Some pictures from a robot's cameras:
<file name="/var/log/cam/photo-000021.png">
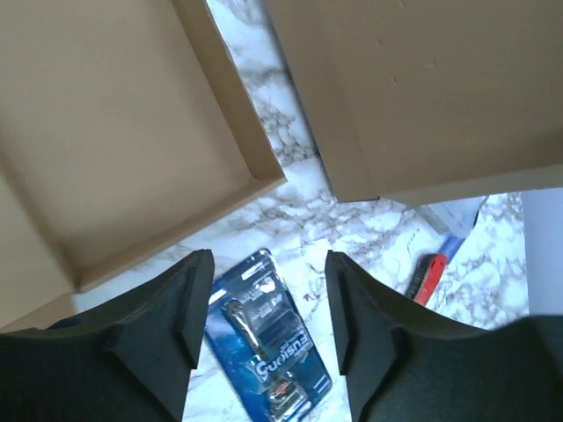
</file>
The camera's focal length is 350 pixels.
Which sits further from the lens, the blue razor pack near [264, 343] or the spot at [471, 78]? the blue razor pack near [264, 343]
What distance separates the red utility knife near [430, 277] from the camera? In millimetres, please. 498mm
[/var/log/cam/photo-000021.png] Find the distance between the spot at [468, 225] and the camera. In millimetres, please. 525mm
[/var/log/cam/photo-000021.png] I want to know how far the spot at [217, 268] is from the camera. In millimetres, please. 342mm
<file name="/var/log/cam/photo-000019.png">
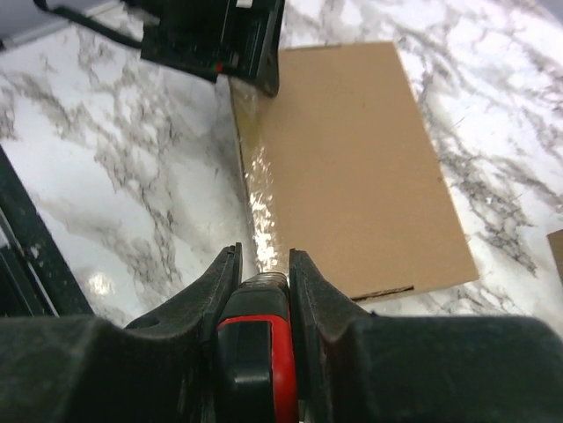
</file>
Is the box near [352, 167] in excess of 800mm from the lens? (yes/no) no
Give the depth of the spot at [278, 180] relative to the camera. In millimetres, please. 301mm
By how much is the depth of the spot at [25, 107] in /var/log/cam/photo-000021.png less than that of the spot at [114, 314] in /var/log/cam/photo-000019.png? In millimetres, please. 51mm
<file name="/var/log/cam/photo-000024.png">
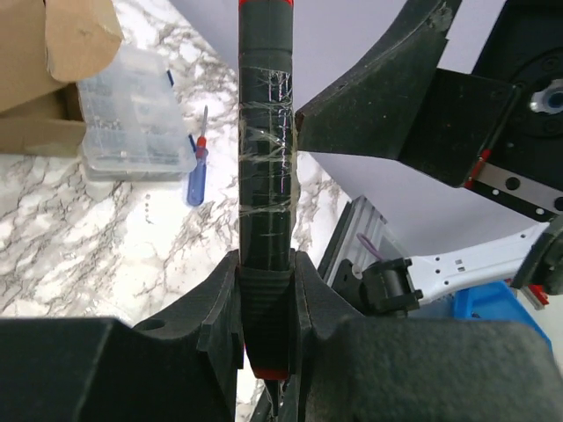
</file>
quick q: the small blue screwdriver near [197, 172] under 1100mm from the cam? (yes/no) yes
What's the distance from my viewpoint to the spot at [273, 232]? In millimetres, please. 110mm
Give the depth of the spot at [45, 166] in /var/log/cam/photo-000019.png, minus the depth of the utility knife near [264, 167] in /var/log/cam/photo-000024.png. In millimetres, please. 244mm
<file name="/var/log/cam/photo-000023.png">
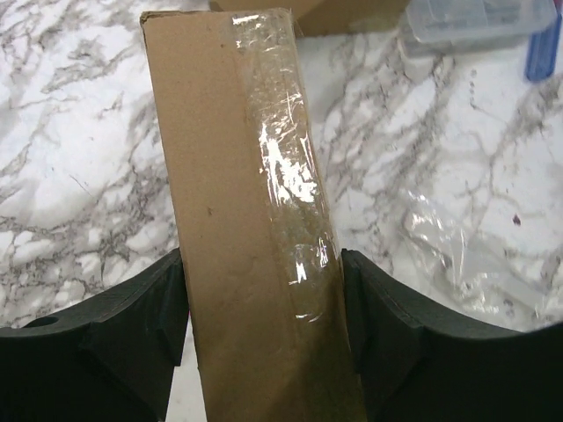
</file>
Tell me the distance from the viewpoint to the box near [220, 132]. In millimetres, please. 141mm
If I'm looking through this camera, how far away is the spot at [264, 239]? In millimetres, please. 135mm
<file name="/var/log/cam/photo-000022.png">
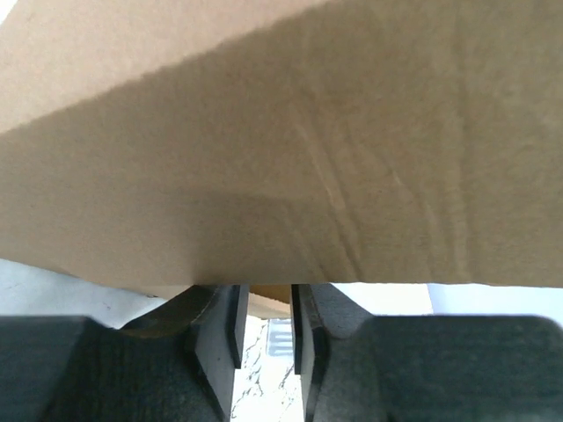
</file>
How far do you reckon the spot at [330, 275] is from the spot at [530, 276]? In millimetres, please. 43mm
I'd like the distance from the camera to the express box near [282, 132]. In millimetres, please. 52mm
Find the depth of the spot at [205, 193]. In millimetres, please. 69mm
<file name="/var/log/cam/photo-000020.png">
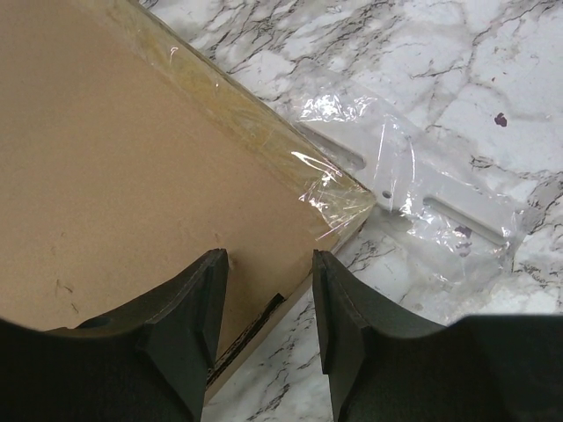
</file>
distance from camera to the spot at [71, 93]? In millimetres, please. 188mm
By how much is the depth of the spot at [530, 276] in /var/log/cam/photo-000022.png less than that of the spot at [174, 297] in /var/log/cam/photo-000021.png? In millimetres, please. 24mm
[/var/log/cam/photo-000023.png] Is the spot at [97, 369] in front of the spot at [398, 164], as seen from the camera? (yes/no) yes
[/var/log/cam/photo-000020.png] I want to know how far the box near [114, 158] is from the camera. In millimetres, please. 177mm
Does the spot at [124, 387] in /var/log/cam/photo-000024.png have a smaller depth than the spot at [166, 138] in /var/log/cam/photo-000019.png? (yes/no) yes
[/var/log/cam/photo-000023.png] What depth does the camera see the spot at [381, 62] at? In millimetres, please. 348mm
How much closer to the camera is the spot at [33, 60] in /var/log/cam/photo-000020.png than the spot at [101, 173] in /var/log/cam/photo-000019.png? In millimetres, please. 158mm
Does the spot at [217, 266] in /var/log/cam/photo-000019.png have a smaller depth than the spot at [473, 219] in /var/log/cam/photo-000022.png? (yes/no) no
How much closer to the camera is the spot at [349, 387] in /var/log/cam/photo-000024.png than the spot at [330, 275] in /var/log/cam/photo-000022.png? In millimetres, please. 53mm
